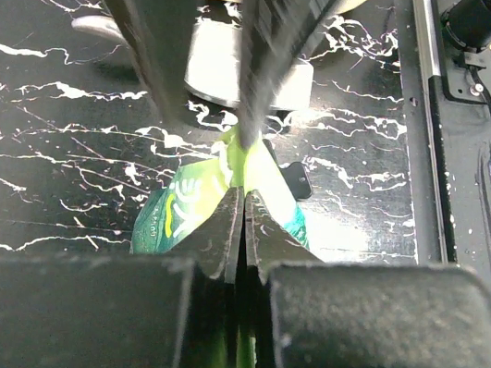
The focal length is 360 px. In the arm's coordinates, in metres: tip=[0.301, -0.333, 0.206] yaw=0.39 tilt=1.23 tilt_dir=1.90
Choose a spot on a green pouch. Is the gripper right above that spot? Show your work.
Green pouch: at (176, 209)
Where the gripper would land: (208, 247)
Offset right in the image ≈ -0.028 m
Offset up in the image ≈ 0.004 m
Image right, in the arm's axes = (cos(yaw), sin(yaw)) = (cos(0.39), sin(0.39)) = (0.925, 0.380)
Image up, in the arm's axes = (-sin(yaw), cos(yaw)) = (-0.380, 0.925)
Move = offset right × image right + offset up × image up = -0.028 × (0.925, 0.380) + 0.004 × (-0.380, 0.925) = (-0.027, -0.007) m
Target = tip + move = (0.301, -0.333) + (-0.027, -0.007) = (0.274, -0.340) m
Distance to move = √((-0.027)² + (-0.007)²) = 0.028 m
Lined up (within 0.02 m)? 0.028 ≥ 0.02, so no
